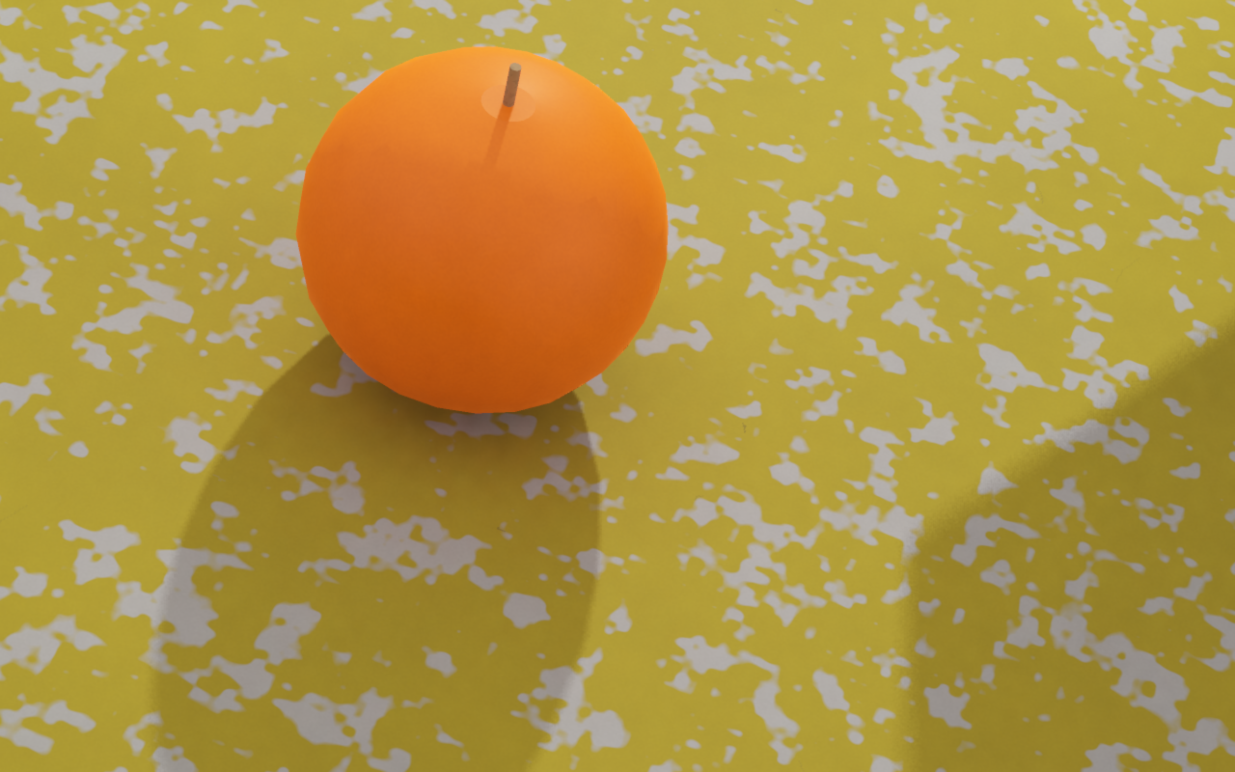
Report the depth difference of the surface at (331, 101) with respect to the surface at (302, 699). 12.6 cm
Is the surface at (590, 22) at a shallower depth than the surface at (559, 142)? No
Report the depth value at the surface at (448, 41). 82.1 cm
Taking depth into account, what's the distance between the surface at (559, 142) and the surface at (331, 101)? 12.2 cm
The surface at (682, 165) closer than 40 cm to the lens? No
